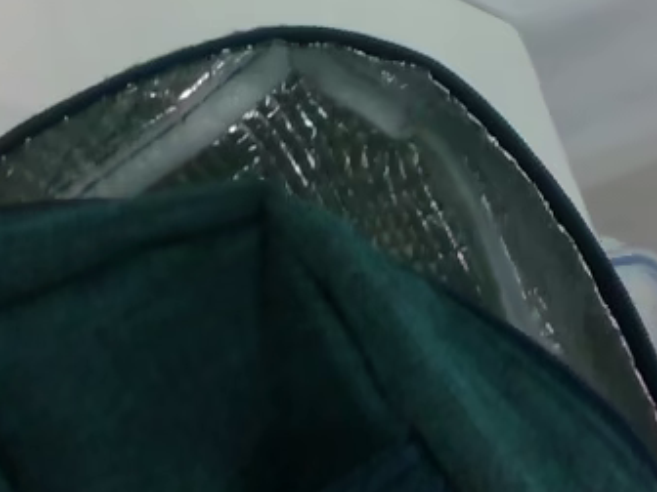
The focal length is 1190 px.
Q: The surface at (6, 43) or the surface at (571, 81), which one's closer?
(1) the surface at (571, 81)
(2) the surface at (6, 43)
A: 2
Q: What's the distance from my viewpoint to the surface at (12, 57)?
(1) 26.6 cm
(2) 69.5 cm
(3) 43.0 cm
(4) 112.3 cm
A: 3
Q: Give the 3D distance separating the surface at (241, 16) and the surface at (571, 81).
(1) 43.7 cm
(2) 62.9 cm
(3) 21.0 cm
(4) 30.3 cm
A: 2
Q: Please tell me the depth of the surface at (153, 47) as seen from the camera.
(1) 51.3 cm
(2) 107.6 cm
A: 1
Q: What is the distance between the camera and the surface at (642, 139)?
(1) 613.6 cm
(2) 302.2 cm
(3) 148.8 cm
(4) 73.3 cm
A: 3
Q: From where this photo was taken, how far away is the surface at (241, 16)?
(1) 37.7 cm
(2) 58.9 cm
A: 2
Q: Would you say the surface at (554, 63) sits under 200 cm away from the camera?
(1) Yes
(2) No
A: 1
